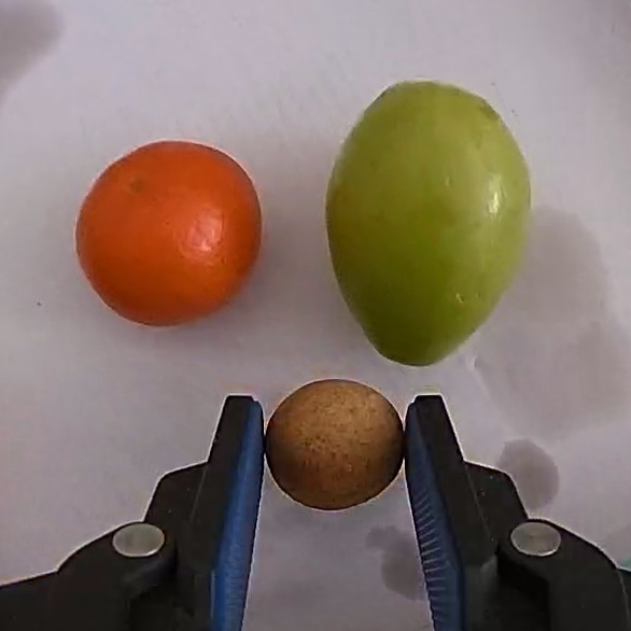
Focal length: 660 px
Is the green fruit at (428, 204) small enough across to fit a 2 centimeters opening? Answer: no
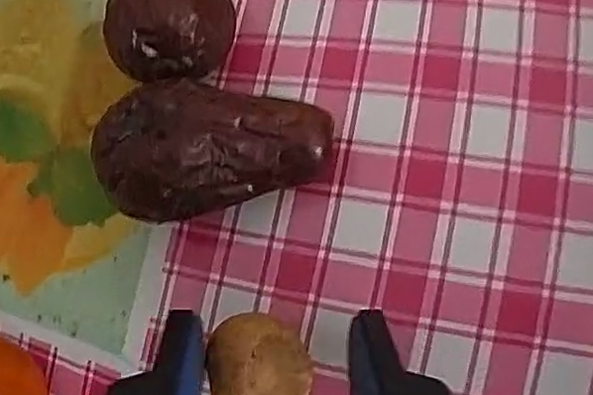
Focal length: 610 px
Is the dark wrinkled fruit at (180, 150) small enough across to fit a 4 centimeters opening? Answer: yes
